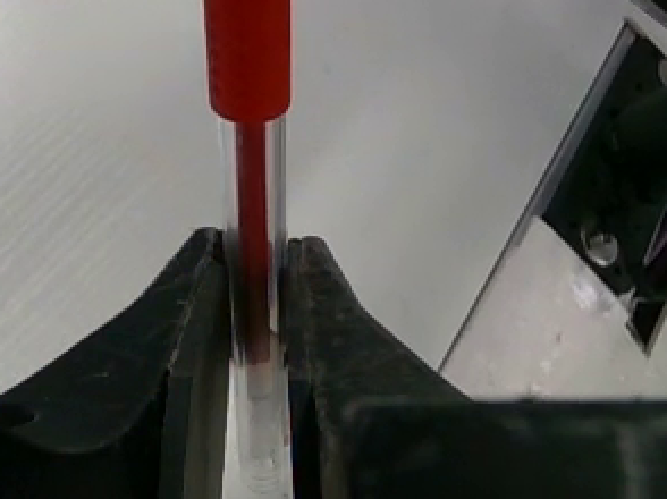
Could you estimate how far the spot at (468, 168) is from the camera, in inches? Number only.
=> 19.9
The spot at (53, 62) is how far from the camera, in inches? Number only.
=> 14.9
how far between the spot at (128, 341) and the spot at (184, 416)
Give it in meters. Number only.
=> 0.021
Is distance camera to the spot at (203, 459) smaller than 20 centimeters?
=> Yep.
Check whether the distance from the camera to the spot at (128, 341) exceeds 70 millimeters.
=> Yep.
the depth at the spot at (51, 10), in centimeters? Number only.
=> 38.5
